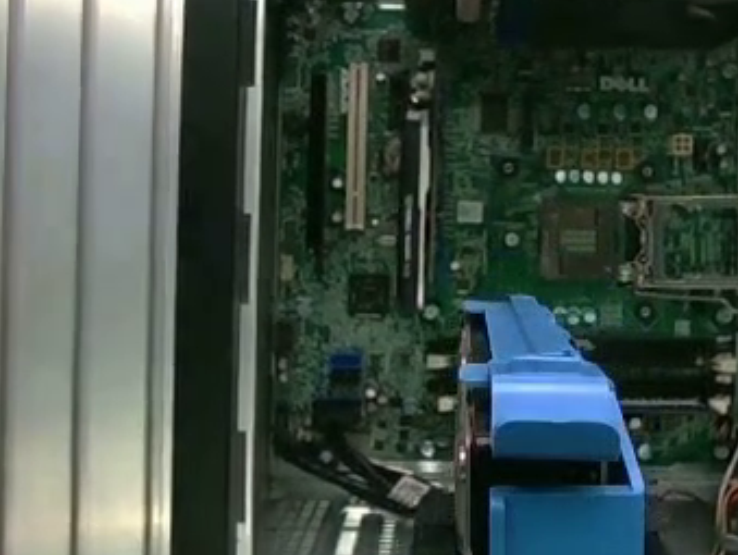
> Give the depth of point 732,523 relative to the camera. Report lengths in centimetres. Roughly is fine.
43 centimetres.
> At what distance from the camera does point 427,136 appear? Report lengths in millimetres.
383 millimetres.
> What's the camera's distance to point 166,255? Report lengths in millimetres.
485 millimetres.
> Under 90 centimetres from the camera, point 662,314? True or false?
True.
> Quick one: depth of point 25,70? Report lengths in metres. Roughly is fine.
0.49 metres.
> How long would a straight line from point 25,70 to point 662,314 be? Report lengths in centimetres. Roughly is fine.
37 centimetres.
